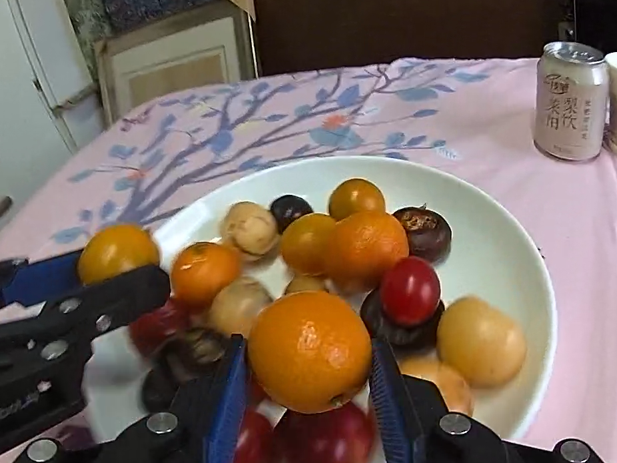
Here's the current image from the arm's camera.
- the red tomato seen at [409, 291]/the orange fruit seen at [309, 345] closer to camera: The orange fruit
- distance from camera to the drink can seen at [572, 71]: 24.9 cm
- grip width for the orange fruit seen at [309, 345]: 3.6 cm
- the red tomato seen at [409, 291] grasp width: 3.0 cm
